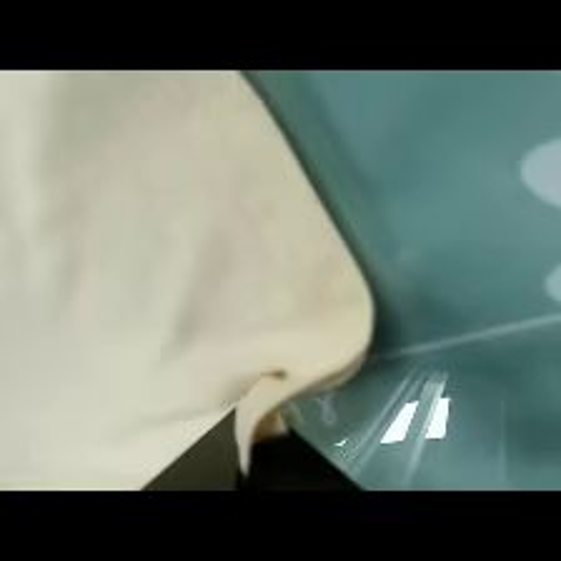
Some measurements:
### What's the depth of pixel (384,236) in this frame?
approximately 0.137 metres

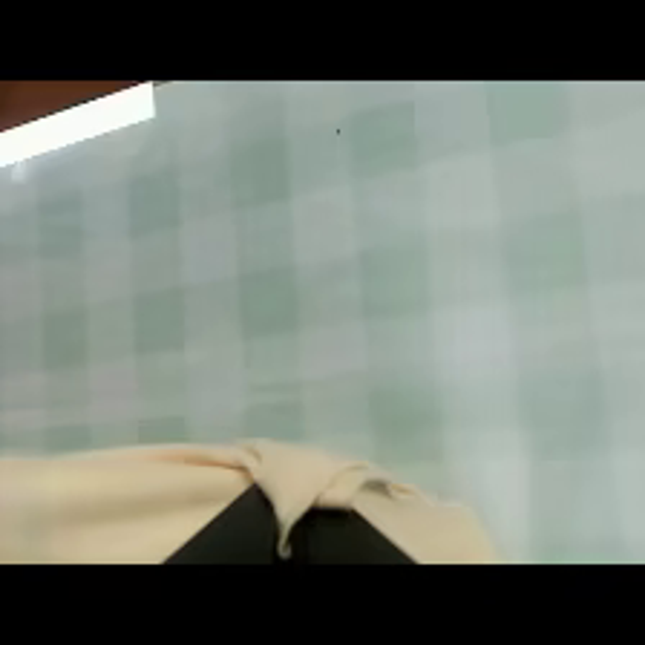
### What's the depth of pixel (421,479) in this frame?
approximately 0.371 metres

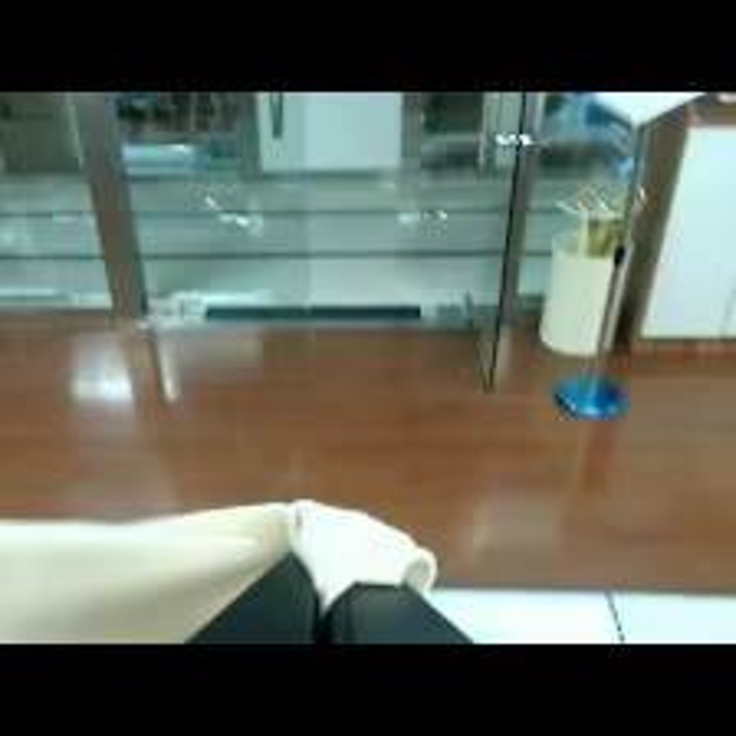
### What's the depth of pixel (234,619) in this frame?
approximately 0.141 metres

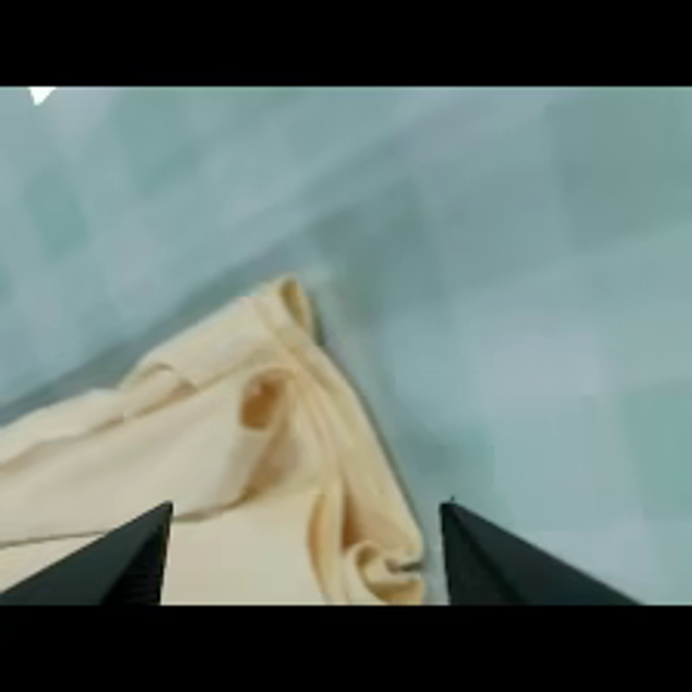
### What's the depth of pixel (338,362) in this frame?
approximately 0.269 metres

